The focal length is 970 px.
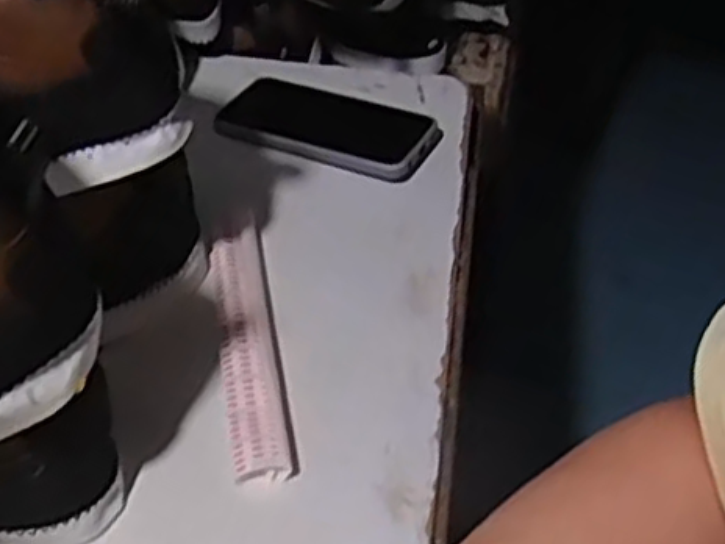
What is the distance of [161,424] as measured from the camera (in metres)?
0.513

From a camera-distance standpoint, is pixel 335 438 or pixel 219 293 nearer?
pixel 335 438

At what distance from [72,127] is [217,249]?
0.487ft

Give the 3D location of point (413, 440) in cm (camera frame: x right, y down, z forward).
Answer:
(2.7, 9.0, 51.9)

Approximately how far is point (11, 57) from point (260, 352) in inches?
8.05

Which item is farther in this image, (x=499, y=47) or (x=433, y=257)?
(x=499, y=47)

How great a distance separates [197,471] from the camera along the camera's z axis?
493mm

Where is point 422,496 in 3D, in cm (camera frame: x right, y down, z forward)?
(3.1, 11.4, 49.2)

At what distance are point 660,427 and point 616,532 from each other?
0.191 ft

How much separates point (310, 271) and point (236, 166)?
0.131 m

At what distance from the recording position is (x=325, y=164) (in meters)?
0.703

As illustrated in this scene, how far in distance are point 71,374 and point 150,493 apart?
0.100 meters

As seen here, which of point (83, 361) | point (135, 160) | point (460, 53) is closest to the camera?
point (83, 361)

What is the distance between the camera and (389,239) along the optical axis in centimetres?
64.5

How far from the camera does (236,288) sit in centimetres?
58.2

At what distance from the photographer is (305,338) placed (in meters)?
0.579

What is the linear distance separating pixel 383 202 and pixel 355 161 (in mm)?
37

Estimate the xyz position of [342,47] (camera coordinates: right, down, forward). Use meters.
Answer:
(-0.019, -0.215, 0.926)

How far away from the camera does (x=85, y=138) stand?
1.606 ft

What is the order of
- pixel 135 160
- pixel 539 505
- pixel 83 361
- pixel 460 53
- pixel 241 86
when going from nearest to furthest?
pixel 539 505
pixel 83 361
pixel 135 160
pixel 241 86
pixel 460 53

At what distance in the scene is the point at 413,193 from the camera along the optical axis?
2.274 ft

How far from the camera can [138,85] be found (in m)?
0.492
